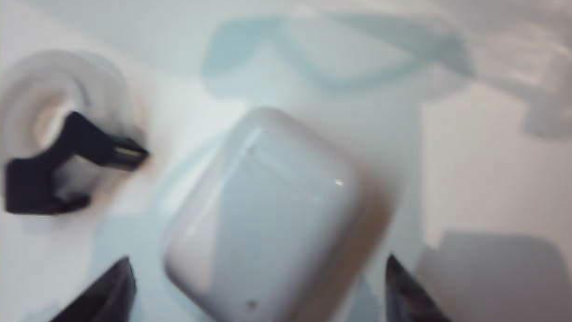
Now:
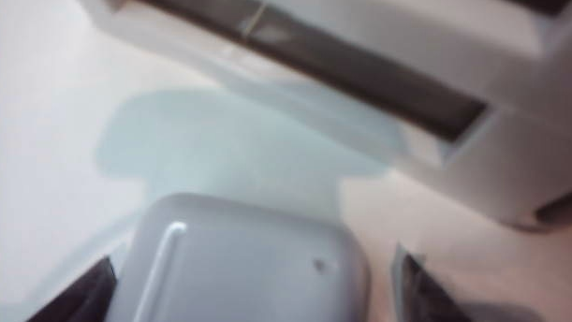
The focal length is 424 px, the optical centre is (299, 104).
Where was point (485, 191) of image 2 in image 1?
out of view
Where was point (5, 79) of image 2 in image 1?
out of view
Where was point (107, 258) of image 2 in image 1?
on the gripper
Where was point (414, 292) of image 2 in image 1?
on the gripper
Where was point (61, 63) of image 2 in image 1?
out of view
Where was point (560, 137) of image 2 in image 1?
out of view
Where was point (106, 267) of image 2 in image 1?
on the gripper
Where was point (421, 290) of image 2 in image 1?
on the gripper
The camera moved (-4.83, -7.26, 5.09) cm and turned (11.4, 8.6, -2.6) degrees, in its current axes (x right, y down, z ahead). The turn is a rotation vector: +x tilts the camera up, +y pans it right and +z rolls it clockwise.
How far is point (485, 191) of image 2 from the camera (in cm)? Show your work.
In image 1: out of view, so can't triangulate
Depth by eye: about 10.3 cm
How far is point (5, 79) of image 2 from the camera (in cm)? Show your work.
In image 1: out of view, so can't triangulate
Depth by eye: about 13.7 cm
